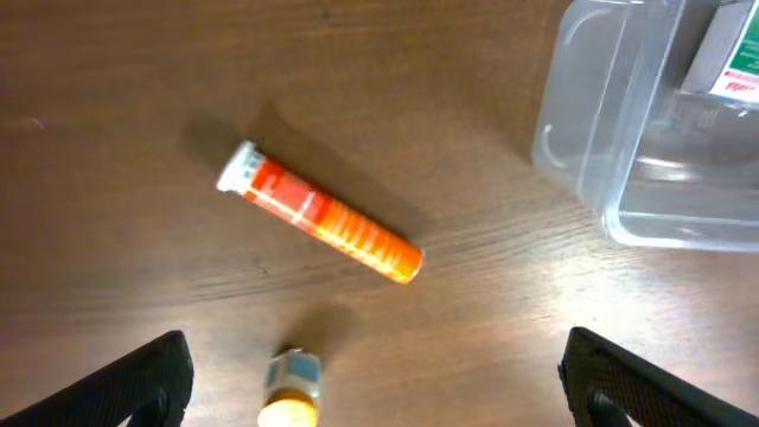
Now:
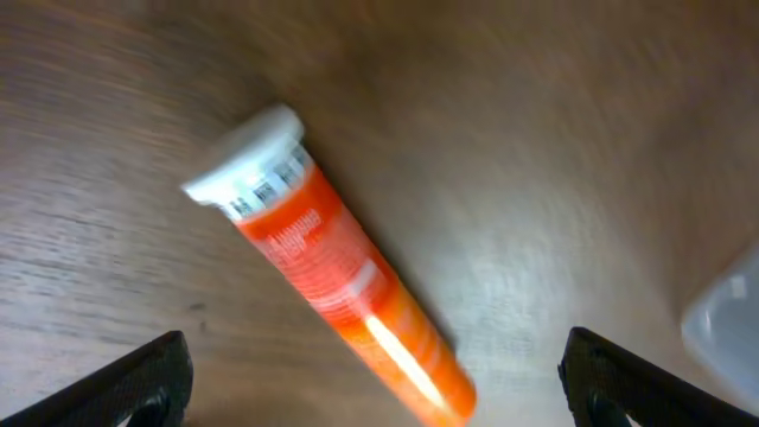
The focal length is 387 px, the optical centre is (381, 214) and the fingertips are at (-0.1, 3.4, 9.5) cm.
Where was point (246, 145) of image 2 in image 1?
[230, 157]
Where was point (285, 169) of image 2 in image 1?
[250, 162]
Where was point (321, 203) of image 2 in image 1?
[272, 171]
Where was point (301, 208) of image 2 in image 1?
[264, 176]
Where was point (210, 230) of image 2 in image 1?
[239, 209]
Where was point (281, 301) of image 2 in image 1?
[295, 242]
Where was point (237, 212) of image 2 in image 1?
[241, 189]
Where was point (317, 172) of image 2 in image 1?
[266, 159]
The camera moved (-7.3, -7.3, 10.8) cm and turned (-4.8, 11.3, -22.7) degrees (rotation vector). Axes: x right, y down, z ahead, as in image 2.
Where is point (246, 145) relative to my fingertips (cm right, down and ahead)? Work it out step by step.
In image 1: (230, 157)
Lens distortion: small
With the camera's turn undone = (230, 157) rotated by (4.8, -11.3, 22.7) degrees = (177, 40)
Parallax in y = 40 - 145 = -105 px
Pixels from centre = 40 - 214 = -174 px
Depth = (focal length * move down - pixels from centre * move ahead) / parallax = (387 * (-7.3) - (-174) * 10.8) / (-105) = (-2825.1 - (-1879.2)) / (-105) = -945.9 / (-105) = 9.0 cm
Right of the camera = (x - centre x) * depth / focal length = (246 - 381) * 9.0 / 387 = -3.1 cm
Down from the camera = (y - centre y) * depth / focal length = (145 - 214) * 9.0 / 387 = -1.6 cm
From the fingertips = (right, down, depth) - fingertips = (-3.1, -1.6, 9.0) - (-0.1, 3.4, 9.5) = (-3.0, -5.0, -0.5) cm
If I closed now, would that point be between the fingertips? no
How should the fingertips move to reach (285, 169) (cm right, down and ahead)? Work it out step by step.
In image 1: (250, 162)
Lens distortion: small
With the camera's turn undone = (250, 162) rotated by (4.8, -11.3, 22.7) degrees = (197, 55)
Parallax in y = 55 - 169 = -114 px
Pixels from centre = 55 - 214 = -159 px
Depth = (focal length * move down - pixels from centre * move ahead) / parallax = (387 * (-7.3) - (-159) * 10.8) / (-114) = (-2825.1 - (-1717.2)) / (-114) = -1107.9 / (-114) = 9.7 cm
Right of the camera = (x - centre x) * depth / focal length = (285 - 381) * 9.7 / 387 = -2.4 cm
Down from the camera = (y - centre y) * depth / focal length = (169 - 214) * 9.7 / 387 = -1.1 cm
From the fingertips = (right, down, depth) - fingertips = (-2.4, -1.1, 9.7) - (-0.1, 3.4, 9.5) = (-2.3, -4.5, 0.2) cm
If I closed now, would that point be between the fingertips? no
